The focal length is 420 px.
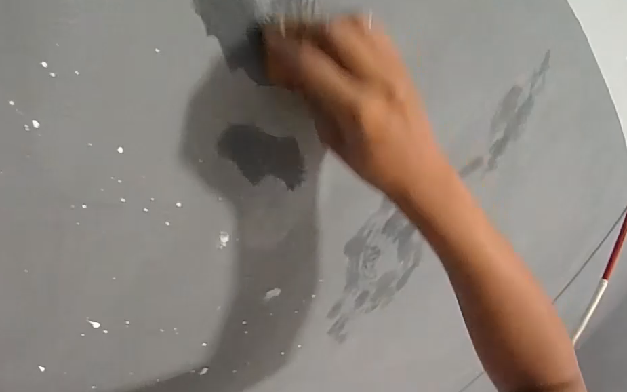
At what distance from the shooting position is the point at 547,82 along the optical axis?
1.501 feet

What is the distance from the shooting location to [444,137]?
440 millimetres

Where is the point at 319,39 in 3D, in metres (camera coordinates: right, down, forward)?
(0.009, -0.100, 0.256)

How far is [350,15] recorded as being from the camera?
0.255 meters

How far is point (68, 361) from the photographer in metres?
0.415

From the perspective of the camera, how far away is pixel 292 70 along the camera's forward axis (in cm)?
27.5

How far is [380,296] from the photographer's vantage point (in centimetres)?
58.0

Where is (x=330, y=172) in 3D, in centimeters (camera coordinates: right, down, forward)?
(1.7, -2.2, 40.3)

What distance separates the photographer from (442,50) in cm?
37.8

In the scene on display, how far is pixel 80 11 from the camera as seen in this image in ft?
0.748

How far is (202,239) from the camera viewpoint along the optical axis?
38.5 centimetres

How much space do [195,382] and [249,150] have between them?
37.7 centimetres

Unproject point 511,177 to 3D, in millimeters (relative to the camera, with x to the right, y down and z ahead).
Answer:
(270, -34, 514)

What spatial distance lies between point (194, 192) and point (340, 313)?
0.989 feet
